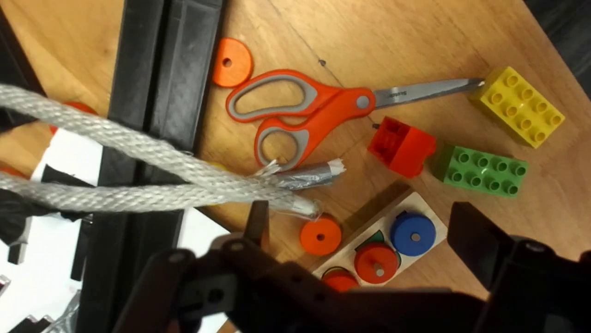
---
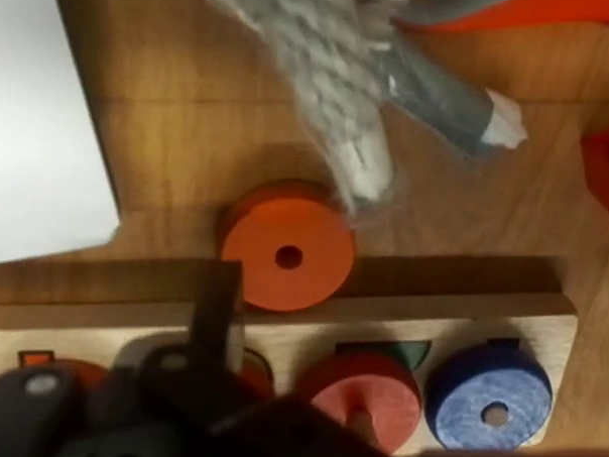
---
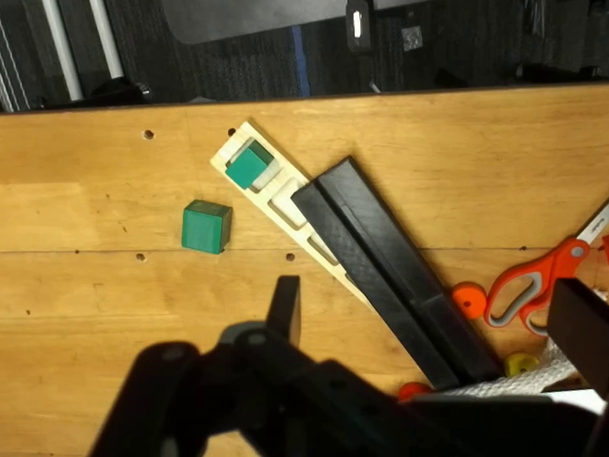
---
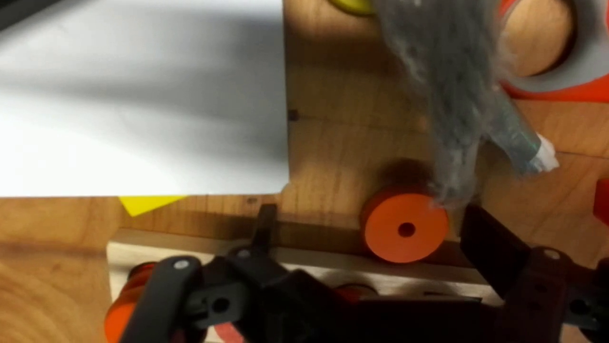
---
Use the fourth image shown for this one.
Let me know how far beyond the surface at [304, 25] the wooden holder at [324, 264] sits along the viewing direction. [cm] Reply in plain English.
3.2 cm.
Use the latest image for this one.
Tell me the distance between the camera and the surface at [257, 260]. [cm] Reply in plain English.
Somewhere near 11.1 cm.
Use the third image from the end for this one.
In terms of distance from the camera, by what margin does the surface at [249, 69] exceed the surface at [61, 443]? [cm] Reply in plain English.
7.6 cm farther.
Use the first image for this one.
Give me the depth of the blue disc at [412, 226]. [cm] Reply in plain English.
Close to 27.8 cm.
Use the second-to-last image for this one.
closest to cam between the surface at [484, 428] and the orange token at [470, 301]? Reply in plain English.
I'd say the surface at [484, 428].
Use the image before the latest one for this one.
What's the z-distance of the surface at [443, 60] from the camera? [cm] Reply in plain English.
About 119.6 cm from the camera.
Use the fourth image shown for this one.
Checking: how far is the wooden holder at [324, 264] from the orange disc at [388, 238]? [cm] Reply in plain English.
I get 3.1 cm.
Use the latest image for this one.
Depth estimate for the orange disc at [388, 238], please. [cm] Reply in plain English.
The orange disc at [388, 238] sits about 14.7 cm away.
